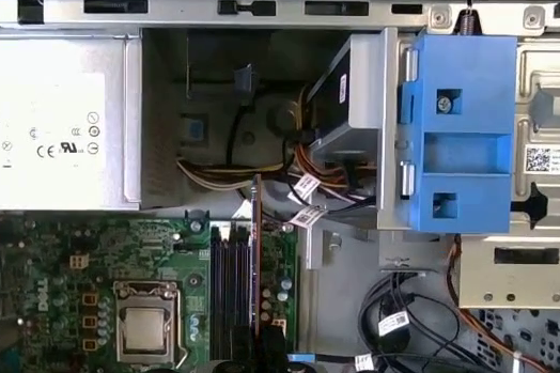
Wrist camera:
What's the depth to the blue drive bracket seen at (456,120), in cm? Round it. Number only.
17
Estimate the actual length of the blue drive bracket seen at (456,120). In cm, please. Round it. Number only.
8
